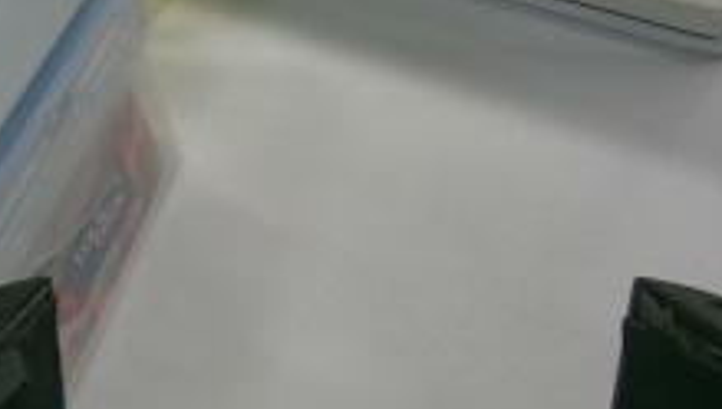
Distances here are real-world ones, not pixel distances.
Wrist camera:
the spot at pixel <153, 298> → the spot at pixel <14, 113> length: 6.8 centimetres
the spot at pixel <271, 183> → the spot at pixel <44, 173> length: 7.8 centimetres
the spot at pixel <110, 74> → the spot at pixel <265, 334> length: 7.6 centimetres
